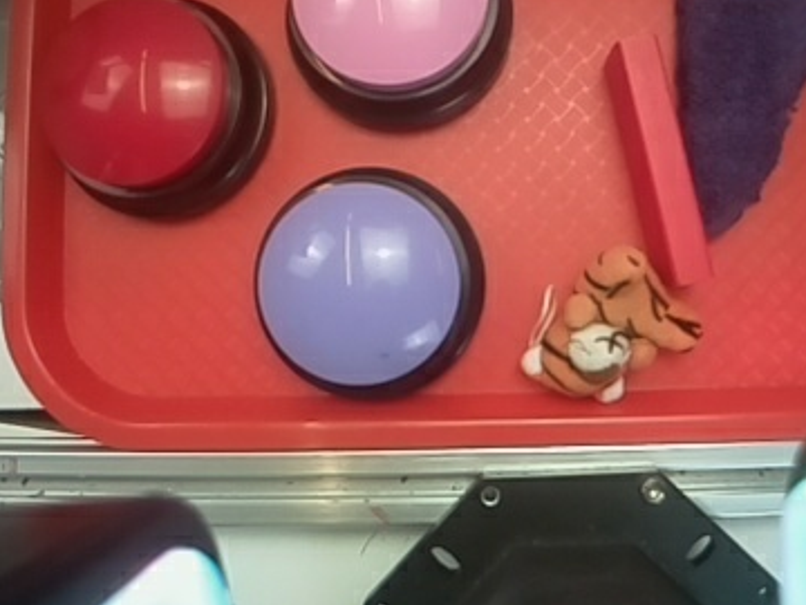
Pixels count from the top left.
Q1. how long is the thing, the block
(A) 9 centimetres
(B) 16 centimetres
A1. A

